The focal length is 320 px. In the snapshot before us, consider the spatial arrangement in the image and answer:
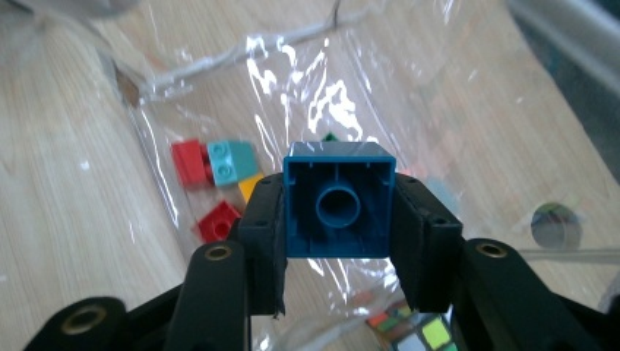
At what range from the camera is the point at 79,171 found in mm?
243

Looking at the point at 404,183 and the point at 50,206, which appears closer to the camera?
the point at 404,183

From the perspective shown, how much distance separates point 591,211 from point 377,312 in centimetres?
22.8

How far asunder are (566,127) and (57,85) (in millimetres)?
460

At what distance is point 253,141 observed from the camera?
265 millimetres

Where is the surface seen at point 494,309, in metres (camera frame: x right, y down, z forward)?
(0.032, 0.023, 0.054)

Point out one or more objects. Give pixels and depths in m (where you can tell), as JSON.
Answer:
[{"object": "cube", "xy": [417, 332], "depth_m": 0.197}, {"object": "blue brick", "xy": [338, 199]}, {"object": "teal brick", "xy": [230, 160], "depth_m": 0.229}]

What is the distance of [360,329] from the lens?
246mm

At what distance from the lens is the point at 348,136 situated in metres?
0.277

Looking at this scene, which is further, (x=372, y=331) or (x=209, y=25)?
(x=209, y=25)

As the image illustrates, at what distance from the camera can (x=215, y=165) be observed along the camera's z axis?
0.228m

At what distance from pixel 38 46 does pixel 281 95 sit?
202 millimetres

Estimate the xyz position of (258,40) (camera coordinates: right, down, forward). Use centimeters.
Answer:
(-4.6, -12.1, 28.4)

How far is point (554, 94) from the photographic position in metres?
0.317

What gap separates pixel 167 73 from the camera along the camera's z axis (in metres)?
0.266

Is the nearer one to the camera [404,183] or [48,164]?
[404,183]

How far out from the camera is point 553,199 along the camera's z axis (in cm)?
29.3

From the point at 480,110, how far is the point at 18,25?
1.341ft
